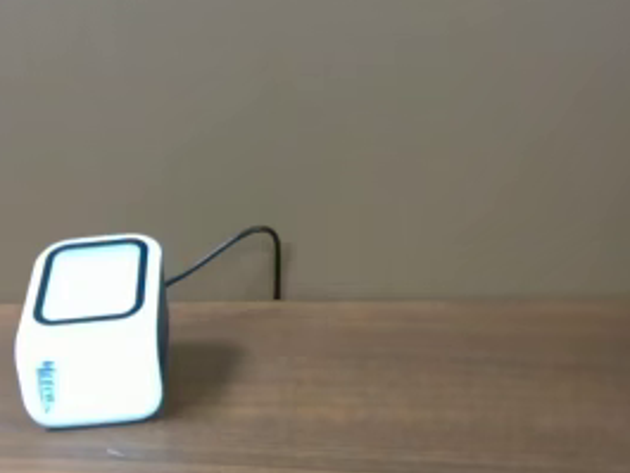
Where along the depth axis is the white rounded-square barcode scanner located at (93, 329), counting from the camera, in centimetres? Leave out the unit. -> 48.2
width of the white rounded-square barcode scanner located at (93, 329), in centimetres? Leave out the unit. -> 9.2
